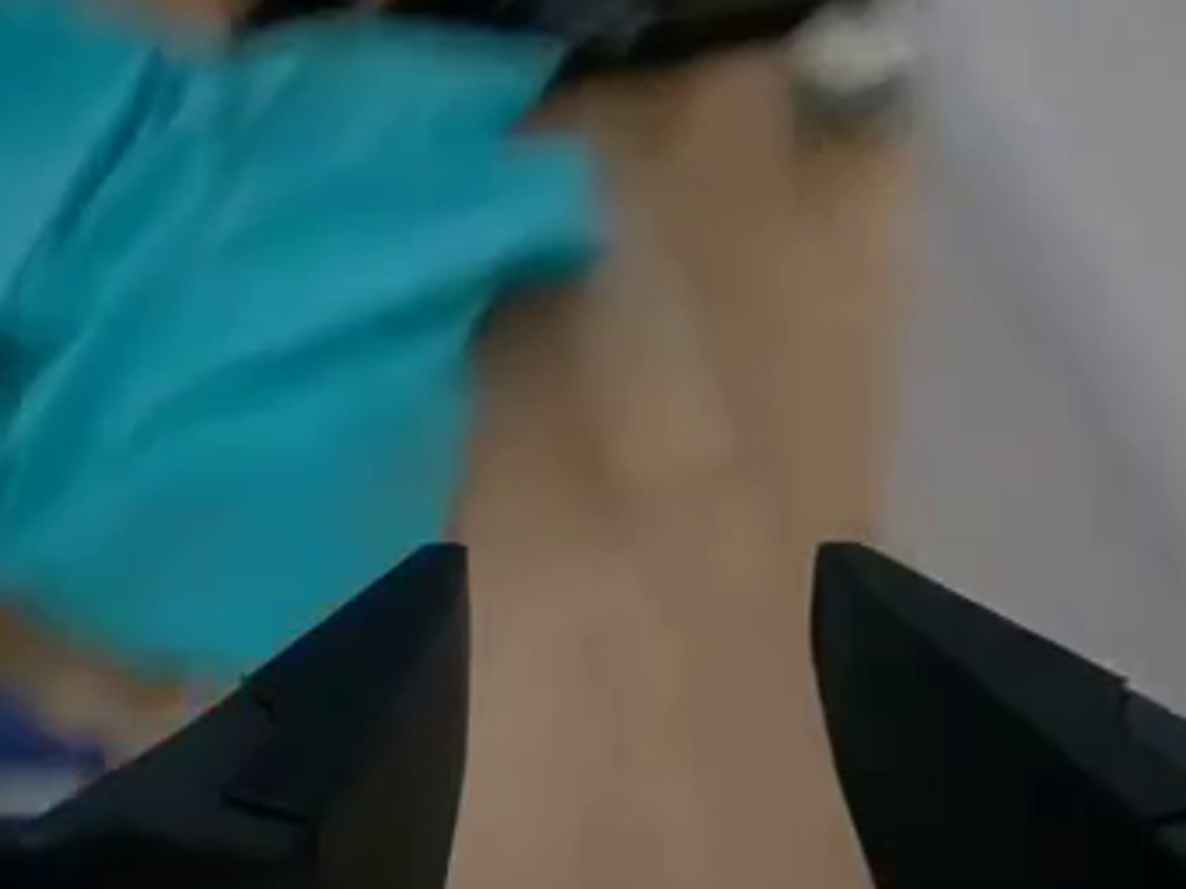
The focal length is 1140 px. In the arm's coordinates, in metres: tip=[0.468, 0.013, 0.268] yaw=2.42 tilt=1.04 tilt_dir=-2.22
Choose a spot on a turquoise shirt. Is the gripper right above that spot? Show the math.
Turquoise shirt: at (71, 362)
Spot straight below the gripper: below the image
Gap right in the image ~ -0.188 m
Gap up in the image ~ 0.196 m
Image right, in the arm's axes = (cos(yaw), sin(yaw)) = (cos(2.42), sin(2.42)) = (-0.751, 0.661)
Image up, in the arm's axes = (-sin(yaw), cos(yaw)) = (-0.661, -0.751)
Move = gap right * image right + gap up * image up = -0.188 * (-0.751, 0.661) + 0.196 * (-0.661, -0.751) = (0.012, -0.271) m
Target = tip + move = (0.468, 0.013) + (0.012, -0.271) = (0.480, -0.258) m
Distance to move = sqrt(0.012**2 + (-0.271)**2) = 0.271 m
Lined up (within 0.02 m)? 0.271 >= 0.02, so no
